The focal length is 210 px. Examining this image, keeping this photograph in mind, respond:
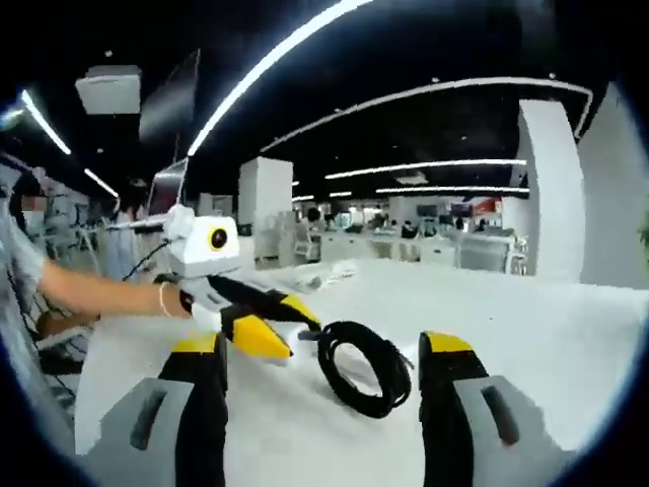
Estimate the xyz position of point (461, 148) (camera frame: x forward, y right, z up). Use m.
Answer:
(3.316, 2.758, 1.855)

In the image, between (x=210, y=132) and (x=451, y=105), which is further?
(x=210, y=132)

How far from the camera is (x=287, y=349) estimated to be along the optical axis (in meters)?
0.142

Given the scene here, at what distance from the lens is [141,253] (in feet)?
2.908

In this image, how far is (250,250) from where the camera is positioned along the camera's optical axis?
2.155 m

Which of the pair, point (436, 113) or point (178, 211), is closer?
point (178, 211)

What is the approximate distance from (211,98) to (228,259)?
3306 millimetres

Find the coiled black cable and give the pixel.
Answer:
(365, 367)

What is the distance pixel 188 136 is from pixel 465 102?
4788 millimetres

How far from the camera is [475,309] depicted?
0.370m

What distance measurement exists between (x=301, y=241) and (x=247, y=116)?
94.45 inches

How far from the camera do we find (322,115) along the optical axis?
302.9 cm

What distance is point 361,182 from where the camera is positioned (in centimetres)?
577.8

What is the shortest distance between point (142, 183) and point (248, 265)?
4760 mm

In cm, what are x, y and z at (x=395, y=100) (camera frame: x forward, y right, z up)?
(241.9, 102.6, 198.4)

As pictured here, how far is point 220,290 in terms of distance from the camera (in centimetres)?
21.6

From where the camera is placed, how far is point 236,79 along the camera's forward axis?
1.979m

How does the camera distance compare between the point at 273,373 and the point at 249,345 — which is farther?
the point at 273,373
